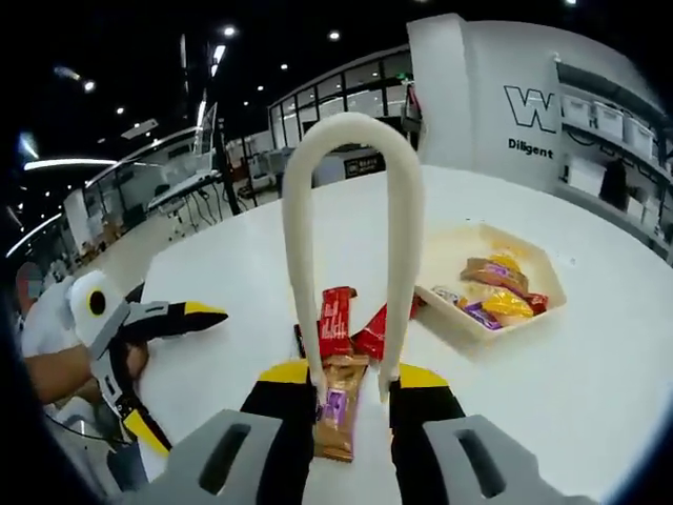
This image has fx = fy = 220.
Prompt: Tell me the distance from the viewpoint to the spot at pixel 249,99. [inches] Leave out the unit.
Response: 142.5

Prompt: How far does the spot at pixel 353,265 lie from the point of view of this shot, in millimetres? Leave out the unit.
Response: 299

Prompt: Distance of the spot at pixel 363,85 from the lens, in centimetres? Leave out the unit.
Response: 292.5

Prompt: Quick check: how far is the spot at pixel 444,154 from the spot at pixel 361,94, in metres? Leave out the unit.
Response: 2.150

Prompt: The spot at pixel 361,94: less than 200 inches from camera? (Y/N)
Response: Y

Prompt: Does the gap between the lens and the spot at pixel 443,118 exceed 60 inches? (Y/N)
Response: Y

